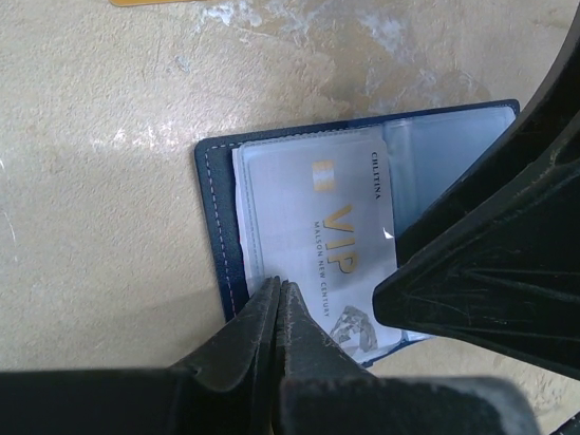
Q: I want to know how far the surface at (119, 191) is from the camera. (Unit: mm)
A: 134
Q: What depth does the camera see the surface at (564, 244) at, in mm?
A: 99
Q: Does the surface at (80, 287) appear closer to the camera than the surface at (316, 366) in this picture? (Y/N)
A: N
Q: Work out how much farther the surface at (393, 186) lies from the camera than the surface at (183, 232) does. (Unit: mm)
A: 23
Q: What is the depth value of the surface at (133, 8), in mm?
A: 131
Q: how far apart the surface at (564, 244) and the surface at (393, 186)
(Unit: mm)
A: 75
